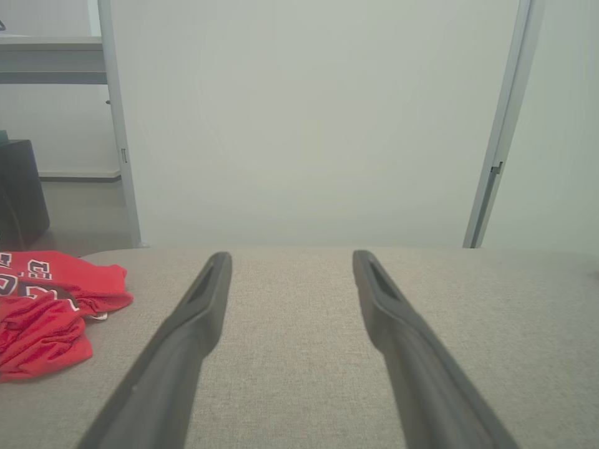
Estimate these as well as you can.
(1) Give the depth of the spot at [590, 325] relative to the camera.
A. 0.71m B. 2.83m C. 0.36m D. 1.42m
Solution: C
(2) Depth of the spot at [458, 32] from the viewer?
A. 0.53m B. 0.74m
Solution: B
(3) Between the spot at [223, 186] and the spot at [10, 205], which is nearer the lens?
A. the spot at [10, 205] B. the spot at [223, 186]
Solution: B
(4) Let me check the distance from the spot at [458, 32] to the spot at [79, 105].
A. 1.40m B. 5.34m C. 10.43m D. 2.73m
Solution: D
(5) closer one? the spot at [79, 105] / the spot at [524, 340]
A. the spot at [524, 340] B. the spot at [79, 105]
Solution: A
